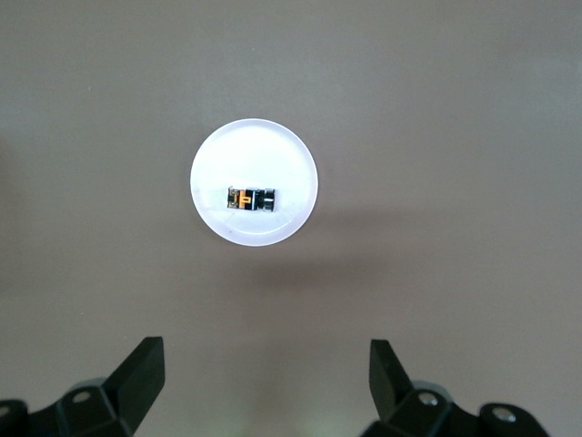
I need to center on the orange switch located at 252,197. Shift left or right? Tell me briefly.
I'd say left.

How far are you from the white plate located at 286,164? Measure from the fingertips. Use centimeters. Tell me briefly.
The gap is 39 cm.

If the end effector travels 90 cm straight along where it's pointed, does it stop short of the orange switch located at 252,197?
No

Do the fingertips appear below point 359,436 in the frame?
No.

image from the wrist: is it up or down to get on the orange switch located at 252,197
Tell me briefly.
The answer is up.

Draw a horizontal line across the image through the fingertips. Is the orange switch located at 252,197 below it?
No.

